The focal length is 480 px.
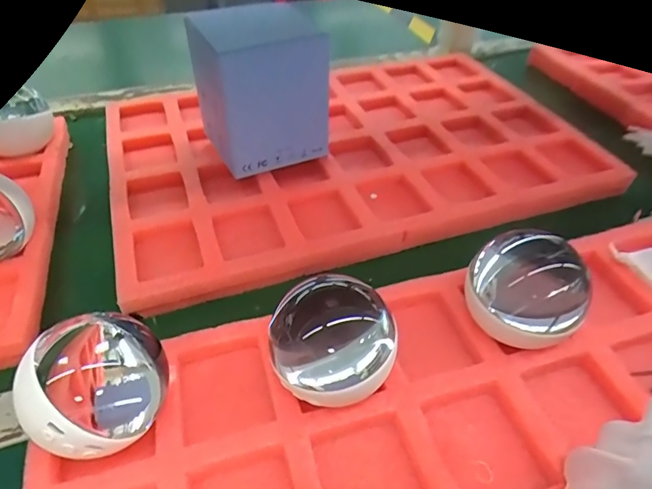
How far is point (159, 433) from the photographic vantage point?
0.901 ft

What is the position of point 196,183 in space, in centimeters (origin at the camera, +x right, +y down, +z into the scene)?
(-12.5, -5.9, 46.2)

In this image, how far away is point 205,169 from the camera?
482 millimetres

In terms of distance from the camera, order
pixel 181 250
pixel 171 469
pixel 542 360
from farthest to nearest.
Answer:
pixel 181 250, pixel 542 360, pixel 171 469

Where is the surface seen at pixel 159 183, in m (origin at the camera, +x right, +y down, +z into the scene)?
(-0.164, -0.061, 0.472)

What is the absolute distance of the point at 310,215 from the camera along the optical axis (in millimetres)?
426

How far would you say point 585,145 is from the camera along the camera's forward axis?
0.501 metres

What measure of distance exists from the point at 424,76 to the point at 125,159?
400 mm

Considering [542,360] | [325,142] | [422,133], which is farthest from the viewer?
[422,133]

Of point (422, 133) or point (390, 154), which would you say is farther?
point (422, 133)

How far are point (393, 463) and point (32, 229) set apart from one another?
347mm

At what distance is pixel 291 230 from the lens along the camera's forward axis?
1.366 ft

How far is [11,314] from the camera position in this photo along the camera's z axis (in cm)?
35.3

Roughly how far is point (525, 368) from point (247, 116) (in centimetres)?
30.4

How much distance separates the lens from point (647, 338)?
1.086 feet

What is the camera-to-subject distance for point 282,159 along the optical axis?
18.68 inches

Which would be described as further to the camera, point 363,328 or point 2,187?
point 2,187

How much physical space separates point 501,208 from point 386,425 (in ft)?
0.799

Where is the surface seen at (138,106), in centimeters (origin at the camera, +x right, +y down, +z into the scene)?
(-22.4, -16.4, 57.1)

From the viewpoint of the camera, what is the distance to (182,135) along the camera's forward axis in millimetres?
532

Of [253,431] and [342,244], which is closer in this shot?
[253,431]

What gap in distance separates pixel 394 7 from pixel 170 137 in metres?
0.533

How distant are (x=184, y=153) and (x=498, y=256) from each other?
346mm
